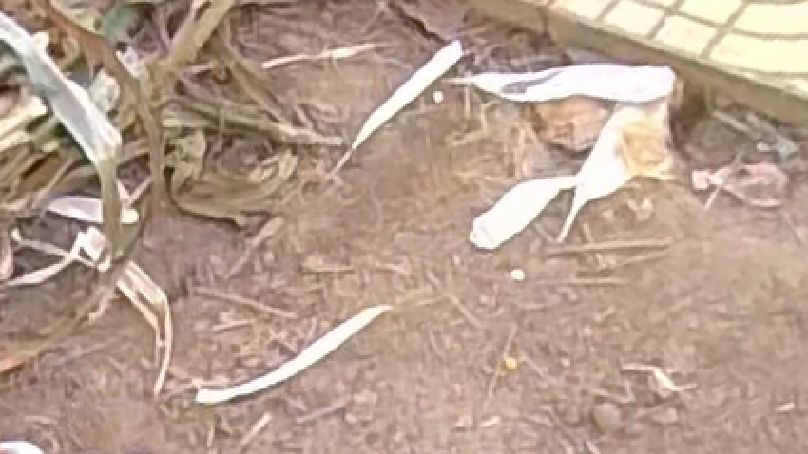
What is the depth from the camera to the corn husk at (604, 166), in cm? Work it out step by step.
Edge pixels: (460, 82), (677, 80)
Actual size across the view ≈ 18.2 cm
Size in pixels = √((677 - 460)² + (82 - 80)²) = 217 px
Focal length ≈ 1220 px
Distance from the camera = focal length × actual size / size in pixels = 1220 × 18.2 / 217 = 102.3 cm
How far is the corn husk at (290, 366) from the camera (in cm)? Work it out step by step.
Edge pixels: (195, 402), (392, 307)
Actual size across the view ≈ 15.7 cm
Size in pixels = √((392 - 195)² + (402 - 307)²) = 219 px
Distance from the camera = focal length × actual size / size in pixels = 1220 × 15.7 / 219 = 87.5 cm
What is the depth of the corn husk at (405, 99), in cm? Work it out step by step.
Edge pixels: (350, 145), (462, 44)
Actual size across the view ≈ 13.4 cm
Size in pixels = √((462 - 350)² + (145 - 44)²) = 151 px
Distance from the camera = focal length × actual size / size in pixels = 1220 × 13.4 / 151 = 108.3 cm
